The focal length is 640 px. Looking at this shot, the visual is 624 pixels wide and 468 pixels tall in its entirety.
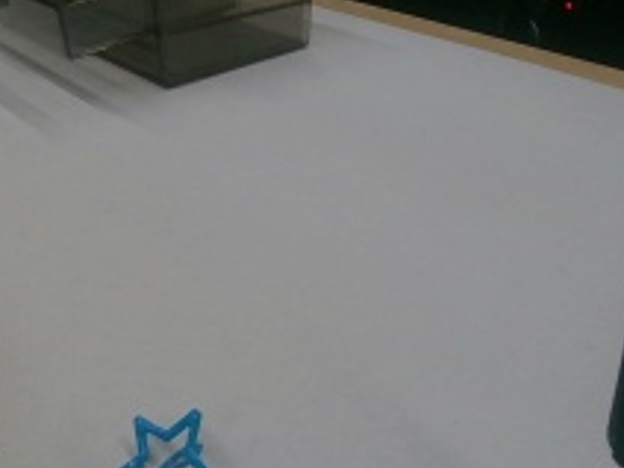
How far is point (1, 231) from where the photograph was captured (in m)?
0.276

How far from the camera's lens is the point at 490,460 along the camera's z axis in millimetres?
189

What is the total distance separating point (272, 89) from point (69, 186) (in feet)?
0.543

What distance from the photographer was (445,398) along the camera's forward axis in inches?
8.22

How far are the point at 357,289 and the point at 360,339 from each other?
0.030 meters

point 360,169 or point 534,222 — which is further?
point 360,169

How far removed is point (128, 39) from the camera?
40.4 centimetres

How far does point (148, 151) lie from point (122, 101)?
0.078 meters

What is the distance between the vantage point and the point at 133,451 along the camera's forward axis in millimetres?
181

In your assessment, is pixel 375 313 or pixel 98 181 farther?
pixel 98 181

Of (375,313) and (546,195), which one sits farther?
(546,195)

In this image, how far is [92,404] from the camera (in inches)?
7.68

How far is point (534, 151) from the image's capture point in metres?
0.367

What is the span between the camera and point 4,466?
172 millimetres

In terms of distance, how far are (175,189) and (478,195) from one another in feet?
0.483

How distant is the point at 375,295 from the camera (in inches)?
9.92

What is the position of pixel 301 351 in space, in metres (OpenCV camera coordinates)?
(-0.004, 0.041, 0.223)

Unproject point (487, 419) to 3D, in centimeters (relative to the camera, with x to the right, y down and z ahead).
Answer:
(5.4, 5.8, 20.3)

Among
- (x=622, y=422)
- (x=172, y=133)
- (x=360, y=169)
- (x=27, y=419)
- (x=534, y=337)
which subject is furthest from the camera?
(x=172, y=133)

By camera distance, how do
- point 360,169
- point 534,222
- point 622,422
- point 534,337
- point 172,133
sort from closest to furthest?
1. point 622,422
2. point 534,337
3. point 534,222
4. point 360,169
5. point 172,133

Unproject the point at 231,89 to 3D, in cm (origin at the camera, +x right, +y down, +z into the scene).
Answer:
(-5.4, -9.5, 42.6)

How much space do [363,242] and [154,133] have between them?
0.153m

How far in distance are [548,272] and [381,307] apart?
2.91 inches
